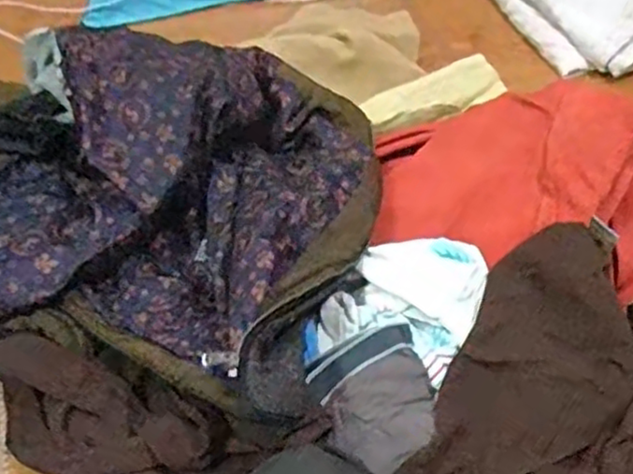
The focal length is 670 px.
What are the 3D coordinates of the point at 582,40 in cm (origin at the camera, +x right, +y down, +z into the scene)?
(48.3, -34.8, 125.1)

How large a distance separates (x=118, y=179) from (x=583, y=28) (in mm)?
892

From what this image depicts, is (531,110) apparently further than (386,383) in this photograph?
Yes

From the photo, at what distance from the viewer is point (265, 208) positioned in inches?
29.32

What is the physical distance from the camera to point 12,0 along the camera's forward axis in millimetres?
1409

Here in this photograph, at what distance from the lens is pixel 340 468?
606mm

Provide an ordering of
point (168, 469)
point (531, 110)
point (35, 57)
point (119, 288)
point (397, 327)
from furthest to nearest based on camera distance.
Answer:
1. point (35, 57)
2. point (531, 110)
3. point (119, 288)
4. point (397, 327)
5. point (168, 469)

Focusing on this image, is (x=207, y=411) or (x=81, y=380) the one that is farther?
(x=81, y=380)

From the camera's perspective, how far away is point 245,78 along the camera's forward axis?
0.927 metres

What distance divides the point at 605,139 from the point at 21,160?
78.7cm

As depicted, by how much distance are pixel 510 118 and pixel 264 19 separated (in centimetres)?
70.0

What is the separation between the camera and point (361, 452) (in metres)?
0.647

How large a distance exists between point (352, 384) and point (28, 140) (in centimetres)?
60.5

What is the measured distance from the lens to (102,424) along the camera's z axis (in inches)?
28.06

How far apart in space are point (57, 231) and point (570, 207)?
2.037 ft

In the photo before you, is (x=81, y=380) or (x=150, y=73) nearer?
(x=81, y=380)

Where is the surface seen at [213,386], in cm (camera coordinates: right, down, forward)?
(-10.6, 15.7, 68.4)

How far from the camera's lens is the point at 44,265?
0.789m

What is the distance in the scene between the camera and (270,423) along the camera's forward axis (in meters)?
0.638

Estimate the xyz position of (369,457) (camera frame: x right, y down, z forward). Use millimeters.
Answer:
(54, 223, 646)

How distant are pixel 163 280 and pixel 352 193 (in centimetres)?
25.1

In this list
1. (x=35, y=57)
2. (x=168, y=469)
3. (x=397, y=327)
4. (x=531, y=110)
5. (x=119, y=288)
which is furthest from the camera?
(x=35, y=57)

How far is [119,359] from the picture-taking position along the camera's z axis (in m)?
0.754
